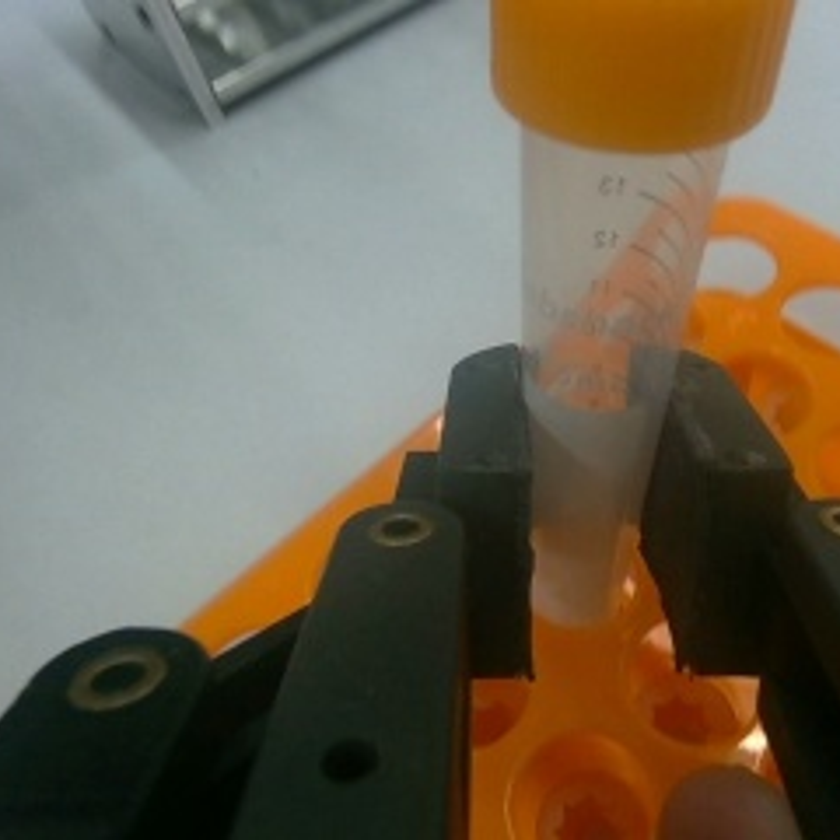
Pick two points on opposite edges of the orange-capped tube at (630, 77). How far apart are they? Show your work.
Actual size ≈ 2.1 cm
Endpoints: (495, 77), (775, 77)
Size in the image = 775 - 495 = 280 px
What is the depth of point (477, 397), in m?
0.09
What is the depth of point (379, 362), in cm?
20.6
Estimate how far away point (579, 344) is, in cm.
7.2
